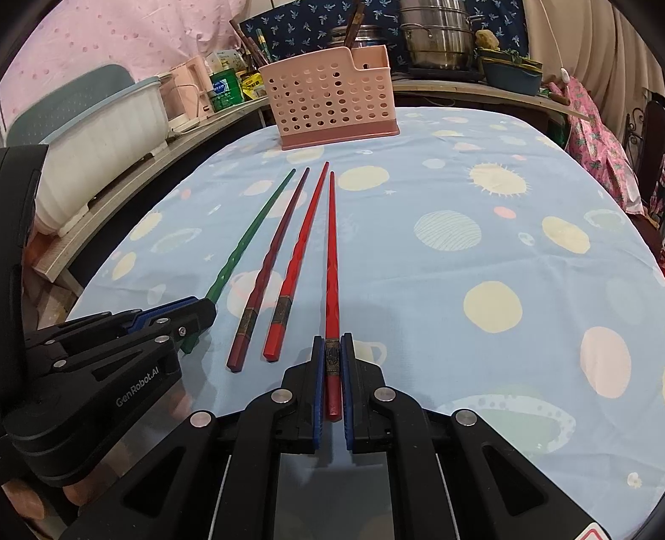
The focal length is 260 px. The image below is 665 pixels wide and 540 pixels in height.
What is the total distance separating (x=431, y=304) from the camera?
13.4 centimetres

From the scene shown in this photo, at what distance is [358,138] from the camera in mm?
344

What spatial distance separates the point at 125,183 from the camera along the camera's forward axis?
34.0 centimetres

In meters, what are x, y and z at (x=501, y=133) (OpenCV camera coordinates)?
(0.263, -0.216, 0.307)

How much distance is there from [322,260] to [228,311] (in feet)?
0.235

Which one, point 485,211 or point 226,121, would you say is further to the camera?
point 226,121

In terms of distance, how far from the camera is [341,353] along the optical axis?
10.9 cm

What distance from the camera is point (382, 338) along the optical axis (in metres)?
0.127

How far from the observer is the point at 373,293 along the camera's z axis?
148 mm

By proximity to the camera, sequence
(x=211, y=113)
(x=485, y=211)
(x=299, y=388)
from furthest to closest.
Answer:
1. (x=211, y=113)
2. (x=485, y=211)
3. (x=299, y=388)

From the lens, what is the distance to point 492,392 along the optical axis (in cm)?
9.2

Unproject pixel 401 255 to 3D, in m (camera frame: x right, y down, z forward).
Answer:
(0.044, -0.010, 0.166)

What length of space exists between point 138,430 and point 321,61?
43.1 centimetres

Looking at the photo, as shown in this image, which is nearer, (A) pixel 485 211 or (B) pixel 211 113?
(A) pixel 485 211

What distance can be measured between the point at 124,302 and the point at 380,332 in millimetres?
242

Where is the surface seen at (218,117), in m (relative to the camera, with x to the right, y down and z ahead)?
(-0.336, -0.454, 0.625)

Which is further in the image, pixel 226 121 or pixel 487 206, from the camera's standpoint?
pixel 226 121

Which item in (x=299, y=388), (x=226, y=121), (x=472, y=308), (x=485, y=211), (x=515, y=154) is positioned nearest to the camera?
(x=299, y=388)

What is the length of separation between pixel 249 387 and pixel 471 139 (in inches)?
14.88

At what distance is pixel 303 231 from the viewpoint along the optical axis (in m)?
0.202

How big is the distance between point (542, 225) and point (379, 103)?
0.274 m

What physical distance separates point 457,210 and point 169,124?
0.785m

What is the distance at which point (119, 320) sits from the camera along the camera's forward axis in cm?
11.8
